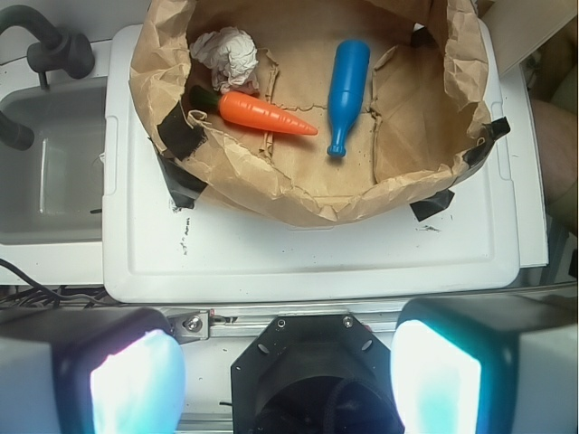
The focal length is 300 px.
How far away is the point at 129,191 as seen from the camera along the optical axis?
0.295 meters

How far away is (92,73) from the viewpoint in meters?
0.322

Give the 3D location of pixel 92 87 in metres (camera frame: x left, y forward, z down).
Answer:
(0.205, 0.320, -0.151)

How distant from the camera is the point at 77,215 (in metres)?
0.366

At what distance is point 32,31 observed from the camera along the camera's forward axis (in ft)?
0.821

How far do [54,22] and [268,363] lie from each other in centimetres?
40.4

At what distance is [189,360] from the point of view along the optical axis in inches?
11.52

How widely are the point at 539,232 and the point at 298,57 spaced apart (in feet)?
0.992

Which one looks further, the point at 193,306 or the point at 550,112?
the point at 550,112

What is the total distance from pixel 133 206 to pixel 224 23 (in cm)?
19.7

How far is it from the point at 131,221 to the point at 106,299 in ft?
0.281

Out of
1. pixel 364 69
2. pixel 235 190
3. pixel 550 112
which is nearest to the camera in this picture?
pixel 235 190

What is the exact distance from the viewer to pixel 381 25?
28.9cm

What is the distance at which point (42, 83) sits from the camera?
0.312m

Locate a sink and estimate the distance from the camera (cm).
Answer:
(49, 195), 36.8 cm

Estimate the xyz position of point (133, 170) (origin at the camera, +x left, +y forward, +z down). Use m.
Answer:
(0.143, 0.297, -0.051)

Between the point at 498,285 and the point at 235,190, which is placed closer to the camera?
the point at 235,190

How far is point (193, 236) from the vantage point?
29.0cm
